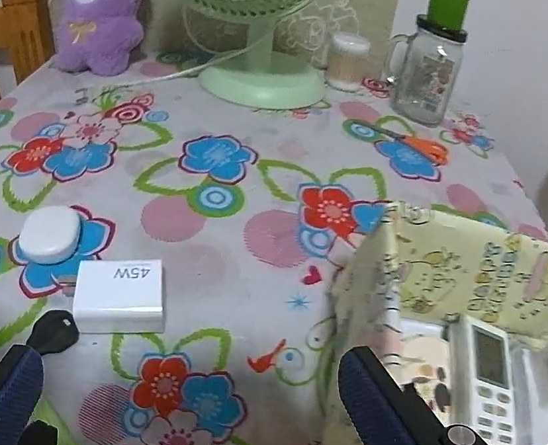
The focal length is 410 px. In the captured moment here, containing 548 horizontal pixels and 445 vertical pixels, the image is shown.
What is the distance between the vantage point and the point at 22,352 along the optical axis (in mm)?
90

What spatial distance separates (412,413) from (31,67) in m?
0.714

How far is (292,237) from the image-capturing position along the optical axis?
1.070 ft

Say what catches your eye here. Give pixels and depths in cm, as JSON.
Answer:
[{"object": "white remote", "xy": [488, 381], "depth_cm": 21.3}, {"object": "charger", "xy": [119, 295], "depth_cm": 23.0}, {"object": "yellow patterned box", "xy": [491, 264], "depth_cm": 22.5}]

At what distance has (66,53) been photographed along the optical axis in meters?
0.495

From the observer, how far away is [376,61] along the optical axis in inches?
24.20

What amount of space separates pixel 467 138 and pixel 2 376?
587 mm

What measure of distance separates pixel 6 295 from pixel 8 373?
20.1 centimetres

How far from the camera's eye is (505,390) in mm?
212

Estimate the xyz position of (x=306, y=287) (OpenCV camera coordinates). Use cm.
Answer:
(2.4, 4.6, 29.2)

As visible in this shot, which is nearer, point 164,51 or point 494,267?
point 494,267

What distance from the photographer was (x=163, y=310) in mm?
233

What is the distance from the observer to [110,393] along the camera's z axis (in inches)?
8.16

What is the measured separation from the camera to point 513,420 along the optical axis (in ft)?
0.649

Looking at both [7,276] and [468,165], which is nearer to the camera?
[7,276]

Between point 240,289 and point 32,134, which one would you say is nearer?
point 240,289

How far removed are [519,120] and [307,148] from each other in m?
0.512

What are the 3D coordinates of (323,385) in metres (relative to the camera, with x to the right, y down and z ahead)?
(0.033, 0.099, 0.237)
